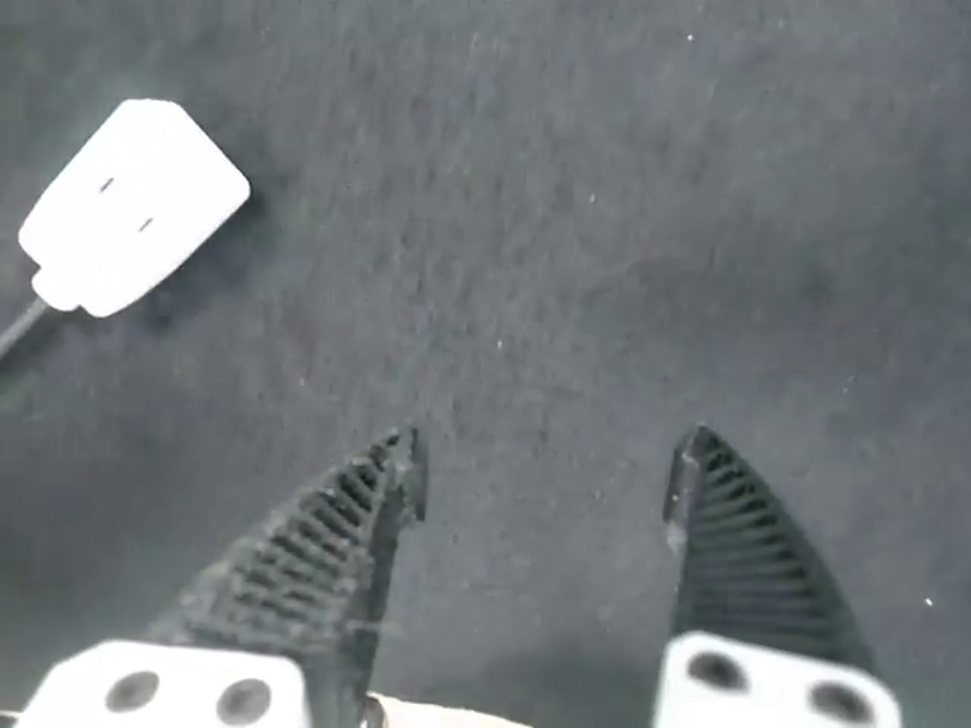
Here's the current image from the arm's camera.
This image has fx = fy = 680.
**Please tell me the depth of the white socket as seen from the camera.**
159 millimeters

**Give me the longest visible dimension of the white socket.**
57 millimeters

